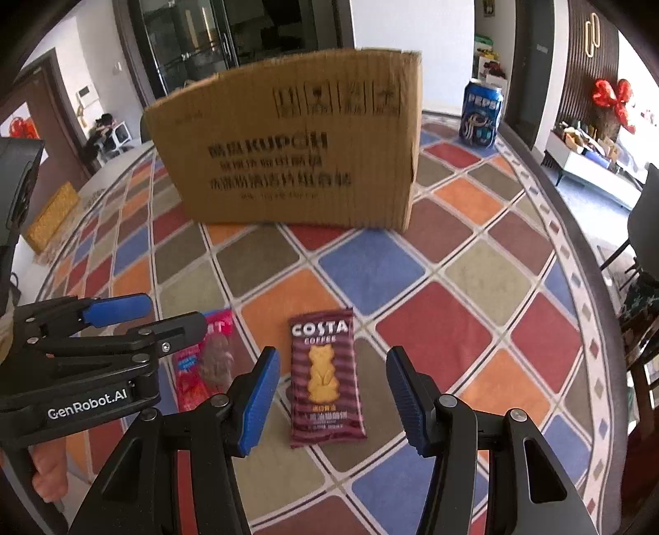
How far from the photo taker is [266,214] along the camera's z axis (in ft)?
0.736

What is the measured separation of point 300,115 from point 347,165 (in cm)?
4.9

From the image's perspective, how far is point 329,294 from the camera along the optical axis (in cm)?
19.0

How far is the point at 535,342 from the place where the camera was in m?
0.145

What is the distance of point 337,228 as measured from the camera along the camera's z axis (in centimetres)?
22.8

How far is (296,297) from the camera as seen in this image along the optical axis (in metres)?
0.191

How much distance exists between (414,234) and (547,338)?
14.9 centimetres

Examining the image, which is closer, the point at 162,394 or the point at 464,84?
the point at 162,394

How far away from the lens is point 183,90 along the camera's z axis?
0.122 m

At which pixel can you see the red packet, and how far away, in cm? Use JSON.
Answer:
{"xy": [210, 358], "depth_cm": 15.5}

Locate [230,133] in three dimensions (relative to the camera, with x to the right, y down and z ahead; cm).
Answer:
(-7.7, -11.2, 15.4)

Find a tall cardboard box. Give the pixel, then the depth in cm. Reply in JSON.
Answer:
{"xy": [297, 152], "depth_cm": 16.3}

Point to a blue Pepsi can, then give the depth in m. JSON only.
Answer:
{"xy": [482, 112], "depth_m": 0.256}

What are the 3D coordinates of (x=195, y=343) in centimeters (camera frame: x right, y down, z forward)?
(-7.5, 3.2, 12.2)

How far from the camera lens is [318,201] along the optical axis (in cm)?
20.1

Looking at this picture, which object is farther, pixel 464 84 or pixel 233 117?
pixel 464 84

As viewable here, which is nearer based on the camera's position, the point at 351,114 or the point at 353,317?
the point at 351,114

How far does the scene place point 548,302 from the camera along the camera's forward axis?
0.527 feet

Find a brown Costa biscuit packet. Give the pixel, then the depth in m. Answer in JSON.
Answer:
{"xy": [325, 375], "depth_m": 0.147}

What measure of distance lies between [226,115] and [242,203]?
8.9 centimetres

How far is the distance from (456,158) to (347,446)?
0.351 m
